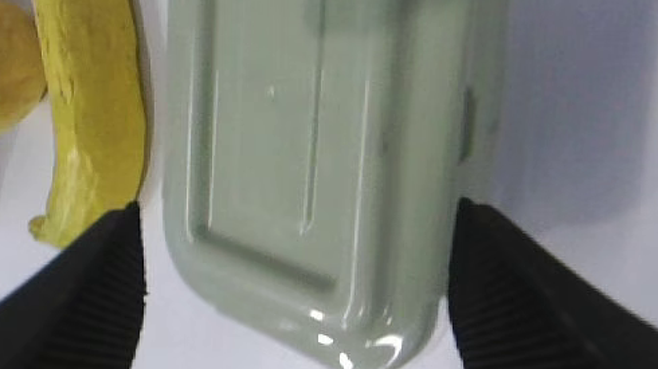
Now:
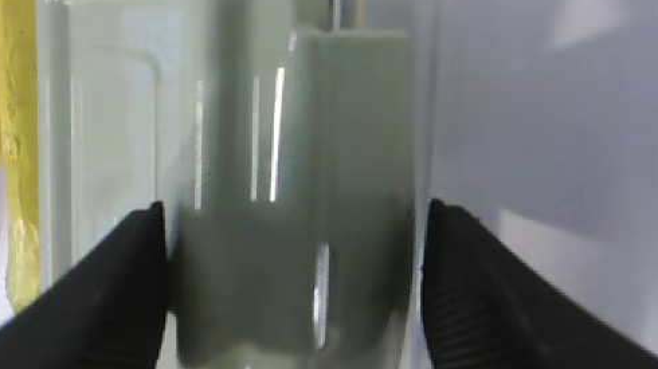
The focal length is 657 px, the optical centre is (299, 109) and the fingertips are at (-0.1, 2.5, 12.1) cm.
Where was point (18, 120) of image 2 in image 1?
[70, 62]
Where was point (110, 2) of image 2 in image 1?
out of view
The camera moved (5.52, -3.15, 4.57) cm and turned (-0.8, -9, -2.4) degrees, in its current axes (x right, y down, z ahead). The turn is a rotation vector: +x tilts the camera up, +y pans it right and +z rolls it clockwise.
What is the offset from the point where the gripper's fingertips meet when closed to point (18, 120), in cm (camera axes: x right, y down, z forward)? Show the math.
Same point in image 1: (70, 62)
Lens distortion: small
With the camera's turn undone = (70, 62) rotated by (0.8, 9, 2.4) degrees = (183, 48)
Disparity in x = 183 - 18 = 165 px
Pixels from centre = 183 - 299 = -116 px
Depth = (focal length · move right - pixels from centre · move ahead) / disparity = (657 · 5.52 - (-116) · 4.57) / 165 = (3626.64 - (-530.12)) / 165 = 4156.76 / 165 = 25.2 cm
Right of the camera = (x - centre x) · depth / focal length = (18 - 299) · 25.2 / 657 = -10.8 cm
Down from the camera = (y - centre y) · depth / focal length = (120 - 109) · 25.2 / 657 = 0.4 cm
From the fingertips = (right, down, depth) - fingertips = (-10.8, 0.4, 25.2) - (-0.1, 2.5, 12.1) = (-10.7, -2.1, 13.1) cm
Would the fingertips close on that exact spot? no
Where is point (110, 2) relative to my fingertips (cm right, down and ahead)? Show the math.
Same point in image 1: out of view, so can't triangulate
Depth by eye ≈ 13.4 cm
Right of the camera = (x - centre x) · depth / focal length = (110 - 299) · 13.4 / 657 = -3.9 cm
Down from the camera = (y - centre y) · depth / focal length = (2 - 109) · 13.4 / 657 = -2.2 cm
From the fingertips = (right, down, depth) - fingertips = (-3.9, -2.2, 13.4) - (-0.1, 2.5, 12.1) = (-3.8, -4.7, 1.3) cm
Would the fingertips close on that exact spot? no
